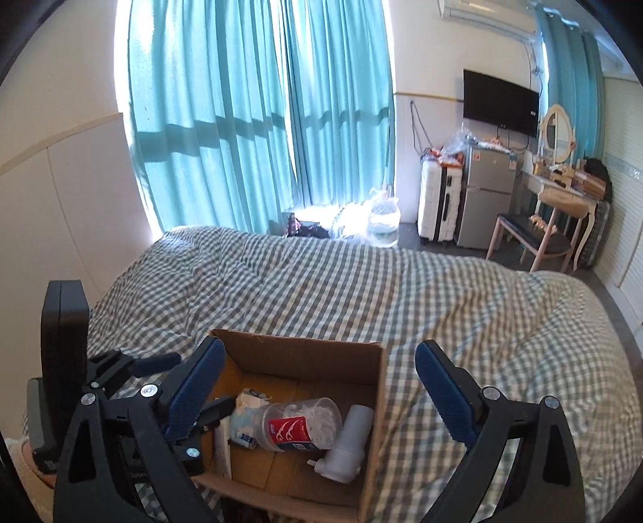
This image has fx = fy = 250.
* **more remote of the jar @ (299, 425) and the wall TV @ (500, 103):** The wall TV.
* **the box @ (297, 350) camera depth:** 0.28 m.
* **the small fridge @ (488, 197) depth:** 1.46 m.
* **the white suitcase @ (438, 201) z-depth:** 1.60 m.
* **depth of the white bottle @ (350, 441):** 0.23 m.
